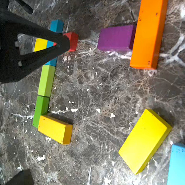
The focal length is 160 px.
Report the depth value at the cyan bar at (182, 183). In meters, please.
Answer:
It's 0.140 meters away.
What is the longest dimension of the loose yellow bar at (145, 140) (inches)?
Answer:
Roughly 2.5 inches at its longest.
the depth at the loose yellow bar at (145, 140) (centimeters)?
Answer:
The camera is 16.8 centimeters from the loose yellow bar at (145, 140).
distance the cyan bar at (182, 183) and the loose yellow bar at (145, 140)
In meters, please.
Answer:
The distance is about 0.047 meters.
